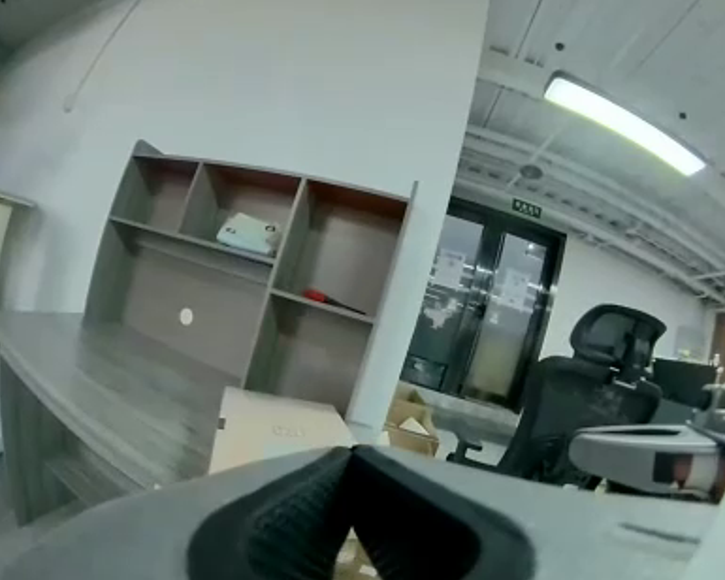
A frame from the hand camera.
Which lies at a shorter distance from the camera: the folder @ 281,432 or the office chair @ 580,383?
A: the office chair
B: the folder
B: the folder
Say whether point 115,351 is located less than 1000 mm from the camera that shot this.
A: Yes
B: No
A: Yes
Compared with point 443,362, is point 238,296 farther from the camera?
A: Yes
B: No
B: No
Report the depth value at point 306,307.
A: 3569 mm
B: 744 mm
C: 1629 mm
B: 744 mm
